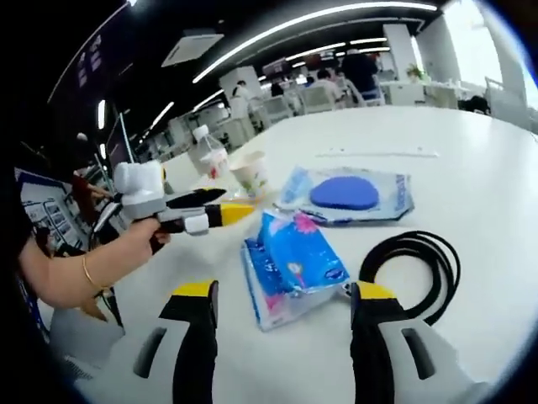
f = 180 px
(1) Would the robot find the cup narrow enough for its fingers, which open to 3.3in?
Solution: yes
(2) What 3D move in camera directions (left/right, up/down, forward/back) takes the cup seen at (x=249, y=170) to the position of the bottle seen at (x=212, y=153)? Give it in inches.
Solution: left: 3.3 / up: 1.7 / forward: 1.2
